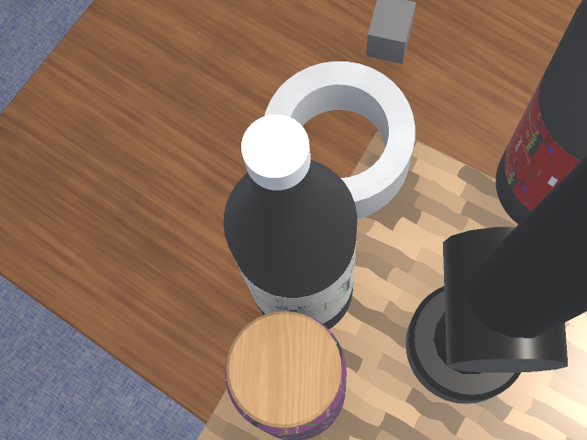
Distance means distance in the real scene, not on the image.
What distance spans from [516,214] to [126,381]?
2.602ft

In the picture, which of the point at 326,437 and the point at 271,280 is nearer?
the point at 271,280

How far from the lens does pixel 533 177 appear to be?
58.9 centimetres

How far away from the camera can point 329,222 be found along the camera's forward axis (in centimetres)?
45.7

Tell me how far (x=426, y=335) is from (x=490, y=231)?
17.1 centimetres

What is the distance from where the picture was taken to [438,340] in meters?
0.592

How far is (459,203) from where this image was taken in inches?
26.79

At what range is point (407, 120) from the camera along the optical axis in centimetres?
65.1

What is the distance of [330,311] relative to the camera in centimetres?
59.0

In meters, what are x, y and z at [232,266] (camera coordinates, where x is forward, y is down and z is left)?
(0.677, 0.036, 0.048)

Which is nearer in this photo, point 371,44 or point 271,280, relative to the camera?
point 271,280

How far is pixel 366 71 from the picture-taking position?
2.179 feet

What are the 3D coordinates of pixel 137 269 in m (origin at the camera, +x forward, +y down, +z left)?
(0.680, 0.039, 0.123)

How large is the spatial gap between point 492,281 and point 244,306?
11.40 inches

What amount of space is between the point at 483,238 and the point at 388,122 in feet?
0.675

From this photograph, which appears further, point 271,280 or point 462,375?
point 462,375

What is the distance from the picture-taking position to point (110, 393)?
4.211 feet
